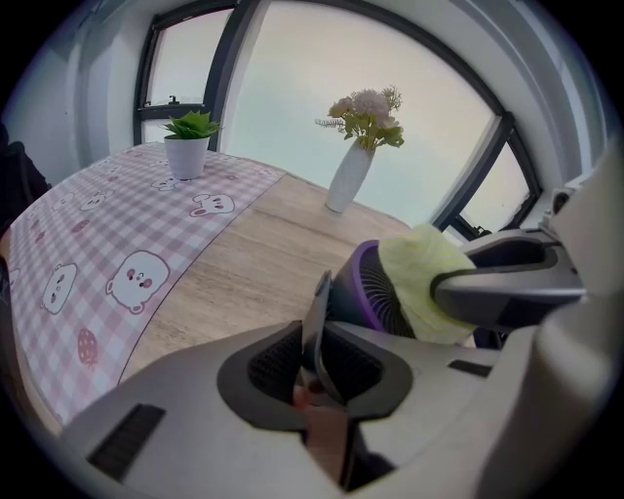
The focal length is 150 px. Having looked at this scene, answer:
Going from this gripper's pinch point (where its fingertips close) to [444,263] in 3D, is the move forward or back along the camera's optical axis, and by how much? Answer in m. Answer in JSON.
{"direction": "back", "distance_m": 0.041}

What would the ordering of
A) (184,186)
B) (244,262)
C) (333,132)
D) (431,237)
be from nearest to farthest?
(431,237), (244,262), (184,186), (333,132)

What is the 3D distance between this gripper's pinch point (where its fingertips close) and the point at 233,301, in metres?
0.100

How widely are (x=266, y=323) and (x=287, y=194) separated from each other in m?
0.322

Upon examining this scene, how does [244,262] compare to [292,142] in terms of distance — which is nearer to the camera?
[244,262]

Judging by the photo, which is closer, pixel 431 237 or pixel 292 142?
pixel 431 237

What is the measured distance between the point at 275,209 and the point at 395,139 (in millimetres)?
297

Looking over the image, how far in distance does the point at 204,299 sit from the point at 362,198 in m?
0.986

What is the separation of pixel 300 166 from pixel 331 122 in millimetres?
599

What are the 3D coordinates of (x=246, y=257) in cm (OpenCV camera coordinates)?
(-8.9, 1.2, 19.3)

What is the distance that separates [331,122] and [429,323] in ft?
1.378

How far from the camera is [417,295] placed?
8.1cm

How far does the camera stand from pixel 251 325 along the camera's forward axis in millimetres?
136

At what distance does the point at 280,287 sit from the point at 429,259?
0.522ft

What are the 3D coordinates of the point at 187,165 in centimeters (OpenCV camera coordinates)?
(-28.0, -19.1, 24.8)

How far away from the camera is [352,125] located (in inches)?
10.44

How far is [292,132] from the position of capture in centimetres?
72.1

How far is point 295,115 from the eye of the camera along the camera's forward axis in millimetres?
659

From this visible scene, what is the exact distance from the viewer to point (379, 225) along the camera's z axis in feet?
1.503

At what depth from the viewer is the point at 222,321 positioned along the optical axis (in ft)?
0.419

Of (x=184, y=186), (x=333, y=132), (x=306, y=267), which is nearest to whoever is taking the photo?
(x=306, y=267)

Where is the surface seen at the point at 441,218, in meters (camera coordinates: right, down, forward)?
(0.924, -0.216, 0.835)

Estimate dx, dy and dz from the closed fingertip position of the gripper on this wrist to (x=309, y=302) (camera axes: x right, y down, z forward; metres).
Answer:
(-0.010, 0.014, 0.069)

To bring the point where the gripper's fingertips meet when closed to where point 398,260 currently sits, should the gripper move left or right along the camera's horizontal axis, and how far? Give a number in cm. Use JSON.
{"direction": "right", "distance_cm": 4.2}

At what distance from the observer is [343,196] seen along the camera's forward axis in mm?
361

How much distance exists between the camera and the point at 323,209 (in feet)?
1.260

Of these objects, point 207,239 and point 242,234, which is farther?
point 242,234
